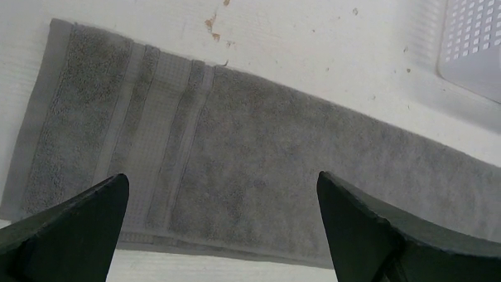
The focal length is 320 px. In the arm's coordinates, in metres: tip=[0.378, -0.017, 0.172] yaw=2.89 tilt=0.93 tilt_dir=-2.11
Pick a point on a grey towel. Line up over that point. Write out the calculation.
Grey towel: at (222, 149)
Where the gripper would land: (168, 156)
Gap right in the image ~ 0.052 m
Gap up in the image ~ 0.006 m
Image right, in the arm's axes = (cos(yaw), sin(yaw)) = (cos(2.89), sin(2.89)) = (-0.969, 0.249)
Image up, in the arm's axes = (-sin(yaw), cos(yaw)) = (-0.249, -0.969)
Move = gap right * image right + gap up * image up = 0.052 * (-0.969, 0.249) + 0.006 * (-0.249, -0.969) = (-0.052, 0.007) m
New position = tip + move = (0.378, -0.017) + (-0.052, 0.007) = (0.326, -0.010) m
Length of the move = sqrt((-0.052)**2 + 0.007**2) = 0.052 m
Lined up to begin with (within 0.02 m)? 0.052 >= 0.02, so no
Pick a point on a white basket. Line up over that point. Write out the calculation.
White basket: at (469, 60)
Where the gripper would land: (168, 156)
Gap right in the image ~ 0.340 m
Gap up in the image ~ 0.109 m
Image right, in the arm's axes = (cos(yaw), sin(yaw)) = (cos(2.89), sin(2.89)) = (-0.969, 0.249)
Image up, in the arm's axes = (-sin(yaw), cos(yaw)) = (-0.249, -0.969)
Move = gap right * image right + gap up * image up = 0.340 * (-0.969, 0.249) + 0.109 * (-0.249, -0.969) = (-0.357, -0.021) m
New position = tip + move = (0.378, -0.017) + (-0.357, -0.021) = (0.021, -0.038) m
Length of the move = sqrt((-0.357)**2 + (-0.021)**2) = 0.358 m
Lined up to begin with (within 0.02 m)? 0.358 >= 0.02, so no
